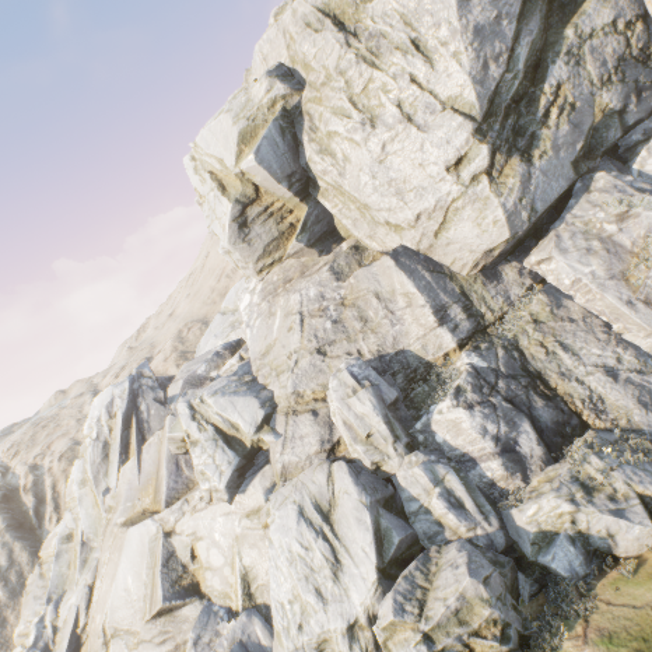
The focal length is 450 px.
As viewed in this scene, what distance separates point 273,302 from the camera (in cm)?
2284

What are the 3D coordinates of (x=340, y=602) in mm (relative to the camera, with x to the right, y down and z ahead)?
(421, 8175, 12711)

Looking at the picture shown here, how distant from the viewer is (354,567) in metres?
13.1

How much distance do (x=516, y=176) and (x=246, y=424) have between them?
46.4 ft

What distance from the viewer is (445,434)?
15.1 meters

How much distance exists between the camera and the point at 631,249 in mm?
15729

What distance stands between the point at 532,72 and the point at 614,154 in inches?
187

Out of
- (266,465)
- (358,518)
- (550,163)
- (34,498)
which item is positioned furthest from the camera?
(34,498)

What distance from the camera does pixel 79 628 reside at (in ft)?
62.8

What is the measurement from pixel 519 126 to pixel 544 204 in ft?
9.86

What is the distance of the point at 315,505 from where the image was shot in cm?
1542

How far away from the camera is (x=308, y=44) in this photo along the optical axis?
20.1 metres

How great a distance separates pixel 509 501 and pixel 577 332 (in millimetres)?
6589

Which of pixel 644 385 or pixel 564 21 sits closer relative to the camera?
pixel 644 385

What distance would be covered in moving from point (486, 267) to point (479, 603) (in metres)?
12.0

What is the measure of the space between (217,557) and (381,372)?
32.1 ft

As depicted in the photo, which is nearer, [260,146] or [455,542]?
[455,542]

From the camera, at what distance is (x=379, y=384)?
16.2m

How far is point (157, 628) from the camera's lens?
16.8 meters

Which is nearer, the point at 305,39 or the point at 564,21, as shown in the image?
the point at 564,21

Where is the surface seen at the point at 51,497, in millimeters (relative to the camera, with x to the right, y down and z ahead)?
(-18499, 11569, 29135)

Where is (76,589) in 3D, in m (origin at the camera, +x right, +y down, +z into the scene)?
(-12.12, 12.81, 20.73)

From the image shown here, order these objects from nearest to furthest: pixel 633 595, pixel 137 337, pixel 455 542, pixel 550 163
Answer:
1. pixel 633 595
2. pixel 455 542
3. pixel 550 163
4. pixel 137 337
